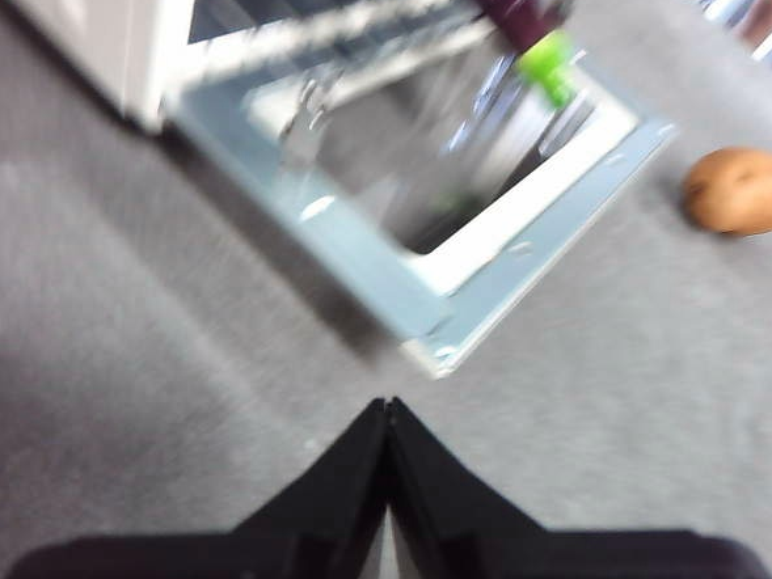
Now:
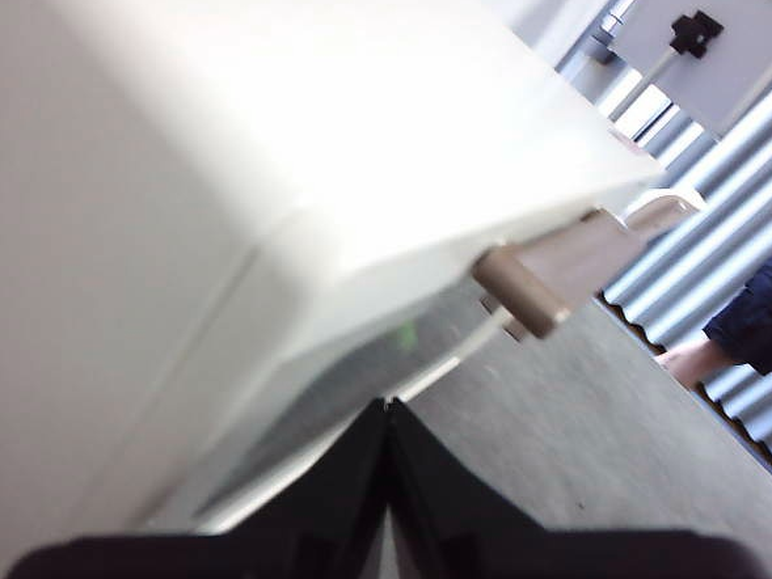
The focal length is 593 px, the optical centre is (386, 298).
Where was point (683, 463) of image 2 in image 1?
[754, 120]
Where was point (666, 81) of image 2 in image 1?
out of view
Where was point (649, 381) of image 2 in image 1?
[730, 53]
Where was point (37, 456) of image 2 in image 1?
out of view
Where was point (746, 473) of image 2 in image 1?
out of view
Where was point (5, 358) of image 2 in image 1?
out of view
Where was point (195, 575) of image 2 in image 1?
on the gripper
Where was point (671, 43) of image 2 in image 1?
out of view
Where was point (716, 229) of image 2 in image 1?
out of view
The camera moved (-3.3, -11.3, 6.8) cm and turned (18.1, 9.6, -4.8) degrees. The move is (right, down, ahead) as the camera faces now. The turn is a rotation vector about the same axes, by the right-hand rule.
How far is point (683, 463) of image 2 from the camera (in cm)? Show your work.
In image 1: (754, 120)
Lens distortion: small
With the camera's turn undone = (754, 120) rotated by (-18.1, -9.6, 4.8) degrees = (623, 343)
Disparity in y = 343 - 463 = -120 px
Pixels from centre = 343 - 298 = 45 px
Depth = (focal length * move down - pixels from centre * move ahead) / disparity = (593 * (-11.3) - 45 * 6.8) / (-120) = (-6700.9 - 306) / (-120) = -7006.9 / (-120) = 58.4 cm
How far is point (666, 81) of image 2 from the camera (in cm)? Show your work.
In image 1: out of view, so can't triangulate
Depth by eye: about 104.9 cm
